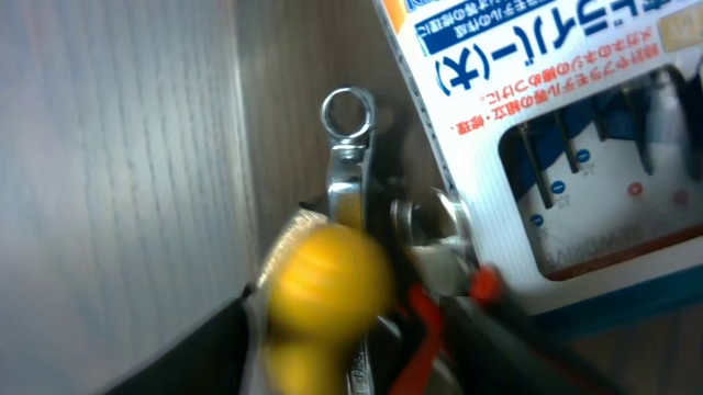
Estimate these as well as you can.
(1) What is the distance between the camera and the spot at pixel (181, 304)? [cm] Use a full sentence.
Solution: The range from the camera to the spot at pixel (181, 304) is 14.0 cm.
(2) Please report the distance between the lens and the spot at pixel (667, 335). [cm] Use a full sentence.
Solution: The distance between the lens and the spot at pixel (667, 335) is 12.4 cm.
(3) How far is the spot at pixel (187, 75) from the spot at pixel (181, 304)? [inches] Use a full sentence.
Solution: The distance separating the spot at pixel (187, 75) and the spot at pixel (181, 304) is roughly 3.4 in.
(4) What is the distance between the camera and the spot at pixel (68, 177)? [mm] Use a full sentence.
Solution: Measured from the camera, the spot at pixel (68, 177) is 135 mm away.
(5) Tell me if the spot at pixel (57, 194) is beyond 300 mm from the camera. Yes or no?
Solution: no
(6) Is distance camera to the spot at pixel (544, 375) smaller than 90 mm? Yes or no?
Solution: yes
